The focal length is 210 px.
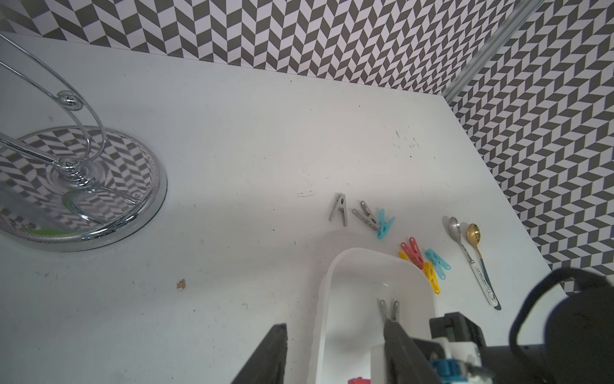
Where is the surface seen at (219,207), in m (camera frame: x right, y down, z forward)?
(-0.152, 0.003, 0.311)

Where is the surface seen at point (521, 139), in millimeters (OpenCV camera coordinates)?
(587, -188, 645)

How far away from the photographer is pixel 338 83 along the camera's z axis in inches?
22.31

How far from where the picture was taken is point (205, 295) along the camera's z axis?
26.1cm

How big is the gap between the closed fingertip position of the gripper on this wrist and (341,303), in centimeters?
23.9

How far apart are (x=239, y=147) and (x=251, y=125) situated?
5.6 centimetres

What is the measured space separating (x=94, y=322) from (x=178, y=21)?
427 millimetres

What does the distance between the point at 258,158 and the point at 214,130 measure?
0.280ft

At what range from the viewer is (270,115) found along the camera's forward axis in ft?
1.40

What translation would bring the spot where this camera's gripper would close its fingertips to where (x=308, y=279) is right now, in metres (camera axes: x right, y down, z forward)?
(-0.023, 0.051, 0.219)

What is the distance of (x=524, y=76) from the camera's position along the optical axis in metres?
0.61

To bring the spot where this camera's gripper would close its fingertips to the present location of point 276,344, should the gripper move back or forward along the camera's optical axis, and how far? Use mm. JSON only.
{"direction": "back", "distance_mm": 20}

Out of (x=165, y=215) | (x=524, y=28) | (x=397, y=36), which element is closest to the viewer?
(x=165, y=215)

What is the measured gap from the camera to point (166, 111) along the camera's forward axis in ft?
1.14

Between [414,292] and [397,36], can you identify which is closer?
[414,292]

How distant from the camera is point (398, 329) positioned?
0.09 m

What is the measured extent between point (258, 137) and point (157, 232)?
213 mm

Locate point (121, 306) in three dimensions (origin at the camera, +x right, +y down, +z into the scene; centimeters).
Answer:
(-21.9, 10.1, 22.9)

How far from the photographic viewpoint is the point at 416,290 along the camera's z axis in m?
0.32

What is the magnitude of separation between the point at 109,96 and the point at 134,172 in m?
0.15

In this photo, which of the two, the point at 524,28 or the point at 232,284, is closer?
the point at 232,284

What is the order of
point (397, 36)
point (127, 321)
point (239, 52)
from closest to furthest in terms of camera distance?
point (127, 321), point (239, 52), point (397, 36)

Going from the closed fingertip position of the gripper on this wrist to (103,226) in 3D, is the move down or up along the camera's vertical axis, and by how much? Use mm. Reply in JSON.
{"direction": "up", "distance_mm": 29}

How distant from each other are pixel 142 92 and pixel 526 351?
0.55 meters

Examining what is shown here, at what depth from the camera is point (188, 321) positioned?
0.802 feet

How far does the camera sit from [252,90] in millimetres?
438

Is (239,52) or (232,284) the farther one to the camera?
(239,52)
